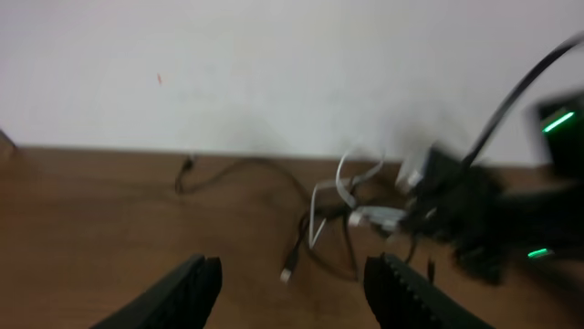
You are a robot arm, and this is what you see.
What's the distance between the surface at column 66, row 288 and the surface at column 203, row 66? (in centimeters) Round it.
Approximately 38 cm
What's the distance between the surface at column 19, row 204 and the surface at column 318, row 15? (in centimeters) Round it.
Approximately 59 cm
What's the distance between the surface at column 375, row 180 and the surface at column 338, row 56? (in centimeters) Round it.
Approximately 24 cm
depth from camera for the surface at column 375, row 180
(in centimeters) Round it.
Approximately 56 cm
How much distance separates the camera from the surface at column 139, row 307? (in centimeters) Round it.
Approximately 6 cm
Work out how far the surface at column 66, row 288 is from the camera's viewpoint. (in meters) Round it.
Approximately 0.42 m
